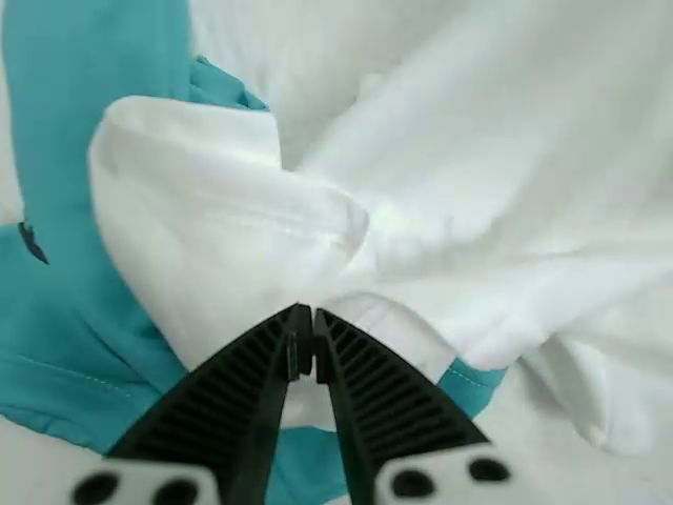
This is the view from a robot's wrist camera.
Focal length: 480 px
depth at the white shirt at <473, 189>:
16.4 centimetres
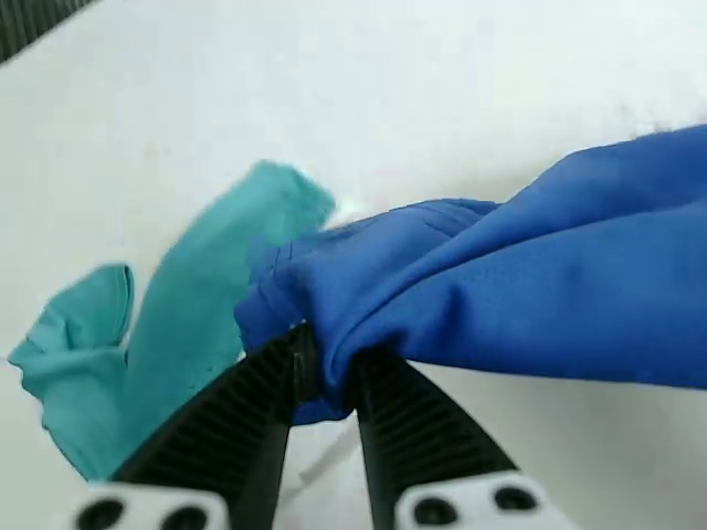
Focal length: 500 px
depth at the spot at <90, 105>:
38.3 centimetres
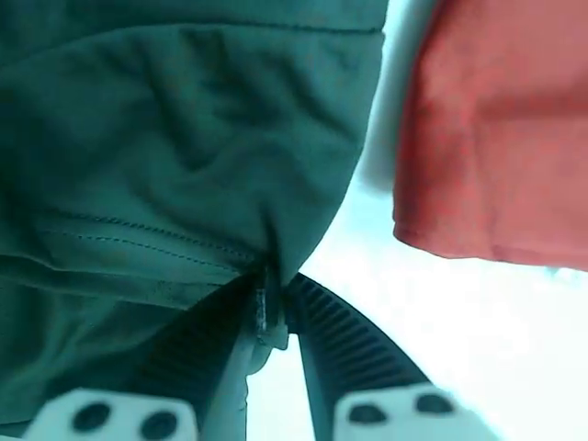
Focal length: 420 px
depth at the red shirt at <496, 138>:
11.8 centimetres
